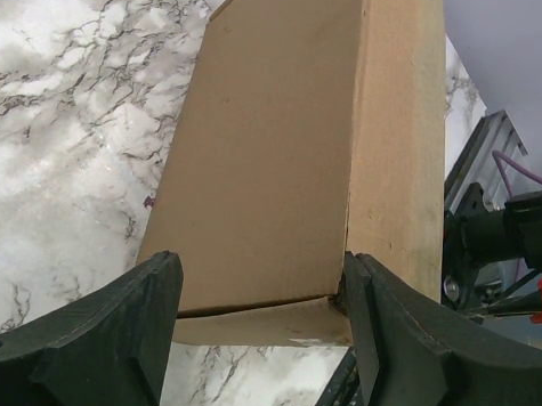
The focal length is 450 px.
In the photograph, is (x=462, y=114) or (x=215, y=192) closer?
(x=215, y=192)

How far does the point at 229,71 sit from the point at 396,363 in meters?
0.242

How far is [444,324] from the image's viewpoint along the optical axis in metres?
0.084

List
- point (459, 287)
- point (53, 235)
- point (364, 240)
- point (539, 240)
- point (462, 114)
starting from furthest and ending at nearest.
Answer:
point (462, 114) → point (459, 287) → point (539, 240) → point (53, 235) → point (364, 240)

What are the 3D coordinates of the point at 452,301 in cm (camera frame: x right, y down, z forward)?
(21.1, 11.4, 51.0)

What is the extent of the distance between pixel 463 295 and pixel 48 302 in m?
0.452

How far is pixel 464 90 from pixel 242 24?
0.507m

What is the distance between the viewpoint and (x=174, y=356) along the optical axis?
296 mm

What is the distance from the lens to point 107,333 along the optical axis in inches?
3.47

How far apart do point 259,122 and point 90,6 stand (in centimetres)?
18.0

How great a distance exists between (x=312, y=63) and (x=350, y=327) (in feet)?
0.407

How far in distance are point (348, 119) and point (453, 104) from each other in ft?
1.796

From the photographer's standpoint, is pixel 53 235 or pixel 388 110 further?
pixel 53 235

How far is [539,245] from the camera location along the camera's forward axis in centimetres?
46.4

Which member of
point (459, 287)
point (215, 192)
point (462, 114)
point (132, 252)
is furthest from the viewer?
point (462, 114)

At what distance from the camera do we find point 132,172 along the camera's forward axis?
309mm

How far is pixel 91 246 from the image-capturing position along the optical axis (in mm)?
280

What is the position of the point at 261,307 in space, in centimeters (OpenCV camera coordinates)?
(-0.3, 4.1, 17.5)

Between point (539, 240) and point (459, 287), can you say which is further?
point (459, 287)

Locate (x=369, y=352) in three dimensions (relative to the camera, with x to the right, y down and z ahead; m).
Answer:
(0.025, 0.038, 0.113)

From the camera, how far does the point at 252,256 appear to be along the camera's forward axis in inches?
7.47

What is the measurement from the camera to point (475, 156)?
655mm

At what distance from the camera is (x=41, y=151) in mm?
276
